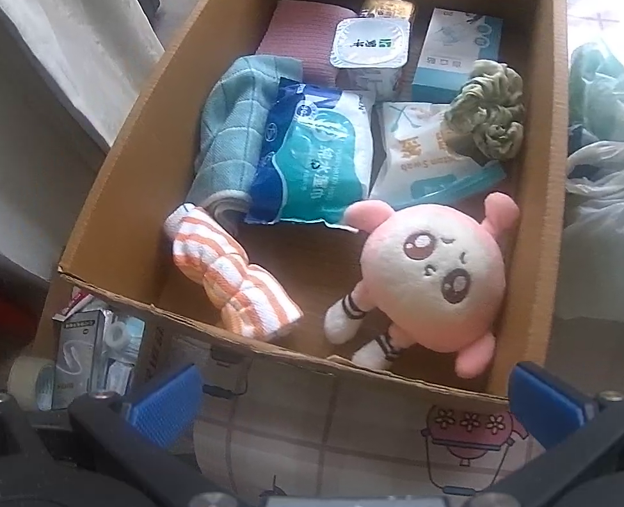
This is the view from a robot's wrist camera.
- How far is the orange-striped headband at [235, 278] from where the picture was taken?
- 0.316 meters
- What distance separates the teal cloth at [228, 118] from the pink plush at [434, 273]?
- 0.206 meters
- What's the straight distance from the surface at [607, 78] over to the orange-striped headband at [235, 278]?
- 0.275 meters
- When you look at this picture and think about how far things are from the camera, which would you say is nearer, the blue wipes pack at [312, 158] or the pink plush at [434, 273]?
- the pink plush
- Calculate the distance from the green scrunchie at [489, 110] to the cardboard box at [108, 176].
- 0.270 meters
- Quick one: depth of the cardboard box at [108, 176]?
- 0.291 meters
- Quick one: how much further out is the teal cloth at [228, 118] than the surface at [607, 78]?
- 0.126 meters
